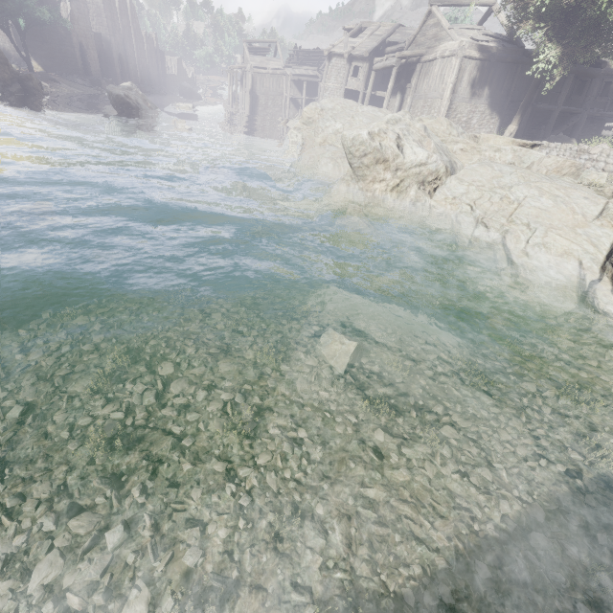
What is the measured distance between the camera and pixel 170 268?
7000mm

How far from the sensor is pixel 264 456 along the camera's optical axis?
355cm

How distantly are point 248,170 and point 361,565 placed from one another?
14393mm

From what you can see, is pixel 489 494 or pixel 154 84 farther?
pixel 154 84

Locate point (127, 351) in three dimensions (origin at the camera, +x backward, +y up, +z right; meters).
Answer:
(-4.64, -0.69, -2.70)

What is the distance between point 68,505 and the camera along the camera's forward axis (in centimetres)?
306

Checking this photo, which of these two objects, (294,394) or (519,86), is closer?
(294,394)

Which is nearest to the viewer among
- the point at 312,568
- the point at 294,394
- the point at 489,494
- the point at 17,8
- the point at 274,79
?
the point at 312,568

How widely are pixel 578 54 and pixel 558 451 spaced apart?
1939cm

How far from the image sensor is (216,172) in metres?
13.6

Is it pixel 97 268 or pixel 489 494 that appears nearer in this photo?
pixel 489 494

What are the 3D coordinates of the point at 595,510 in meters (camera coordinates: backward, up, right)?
(-3.36, -2.23, 3.16)

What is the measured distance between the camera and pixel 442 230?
401 inches

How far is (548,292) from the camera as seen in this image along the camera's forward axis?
7.21m

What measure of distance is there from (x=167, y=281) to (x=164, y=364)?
2618 millimetres

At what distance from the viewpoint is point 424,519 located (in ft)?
10.3

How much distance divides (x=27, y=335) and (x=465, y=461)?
663 centimetres

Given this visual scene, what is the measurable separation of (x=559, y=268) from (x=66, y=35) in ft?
200

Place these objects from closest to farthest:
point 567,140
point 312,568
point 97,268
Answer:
point 312,568, point 97,268, point 567,140

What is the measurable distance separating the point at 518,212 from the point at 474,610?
8782 millimetres

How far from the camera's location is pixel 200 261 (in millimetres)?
7645

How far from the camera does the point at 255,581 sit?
267 centimetres

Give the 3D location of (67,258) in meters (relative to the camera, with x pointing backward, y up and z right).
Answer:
(-7.11, 1.12, -5.54)
